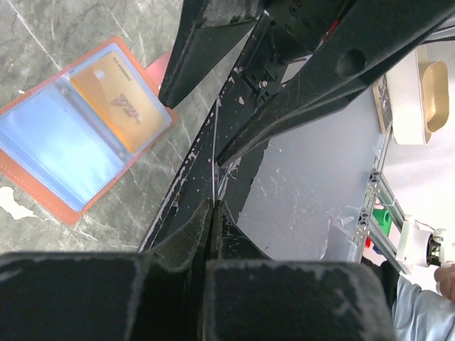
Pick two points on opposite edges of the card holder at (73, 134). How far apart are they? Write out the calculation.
Real size ≈ 15.9 cm
Edges: (19, 185), (139, 64)
Apparent size = √((139 − 19)² + (185 − 64)²) = 170 px
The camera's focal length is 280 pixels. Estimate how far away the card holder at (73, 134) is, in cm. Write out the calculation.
Distance = focal length × real size ÷ apparent size = 280 × 15.9 ÷ 170 = 26.2 cm
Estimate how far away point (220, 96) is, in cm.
36.6
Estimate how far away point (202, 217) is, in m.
0.113
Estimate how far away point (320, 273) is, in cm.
3.3
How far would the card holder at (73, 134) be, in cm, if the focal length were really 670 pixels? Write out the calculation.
Distance = focal length × real size ÷ apparent size = 670 × 15.9 ÷ 170 = 62.7 cm
